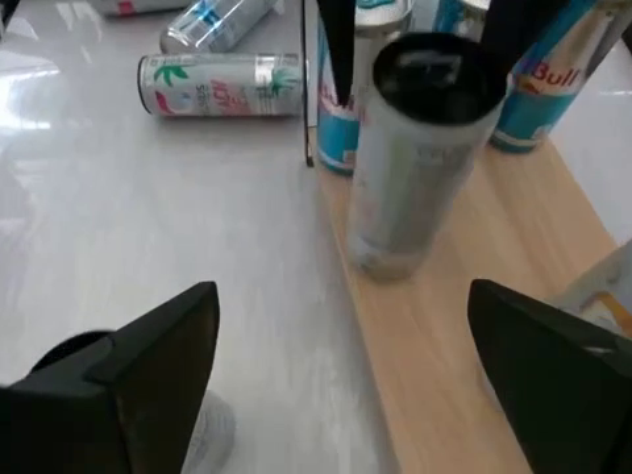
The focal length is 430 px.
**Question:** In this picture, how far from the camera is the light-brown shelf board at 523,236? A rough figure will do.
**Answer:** 312 mm

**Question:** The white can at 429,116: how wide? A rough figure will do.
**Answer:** 52 mm

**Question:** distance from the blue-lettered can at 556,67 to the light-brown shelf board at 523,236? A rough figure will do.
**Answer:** 115 mm

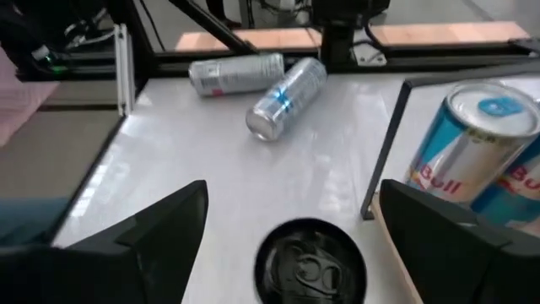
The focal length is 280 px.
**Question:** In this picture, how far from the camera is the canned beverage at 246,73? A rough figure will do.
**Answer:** 451 mm

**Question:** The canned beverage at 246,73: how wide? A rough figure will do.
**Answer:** 55 mm

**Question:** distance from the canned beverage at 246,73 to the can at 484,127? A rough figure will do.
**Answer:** 354 mm

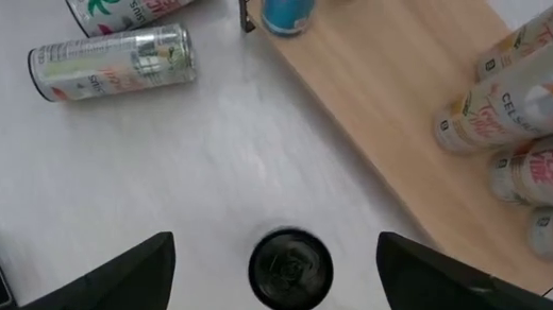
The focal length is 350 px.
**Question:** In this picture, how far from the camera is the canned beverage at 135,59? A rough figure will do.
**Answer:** 337 mm

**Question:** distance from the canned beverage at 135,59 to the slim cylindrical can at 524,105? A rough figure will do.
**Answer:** 321 mm

